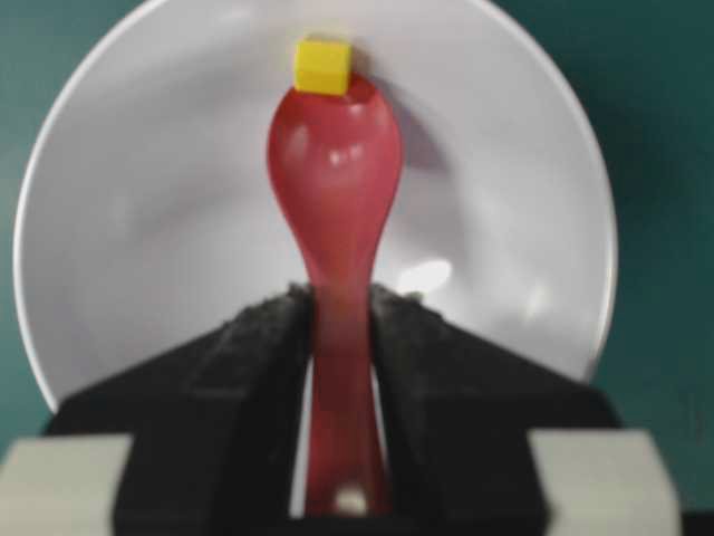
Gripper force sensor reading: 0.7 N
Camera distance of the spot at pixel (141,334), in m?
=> It's roughly 0.213m from the lens.
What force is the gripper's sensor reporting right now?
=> 0.7 N
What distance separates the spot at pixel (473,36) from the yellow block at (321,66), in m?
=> It comes to 0.040m.
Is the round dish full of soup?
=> No, there is no soup in the dish.
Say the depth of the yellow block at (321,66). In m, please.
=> Close to 0.189m.
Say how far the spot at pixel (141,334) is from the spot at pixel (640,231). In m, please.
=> The distance is about 0.162m.
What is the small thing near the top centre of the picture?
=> A yellow block
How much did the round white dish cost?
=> I can't tell the dish's price from a photo.
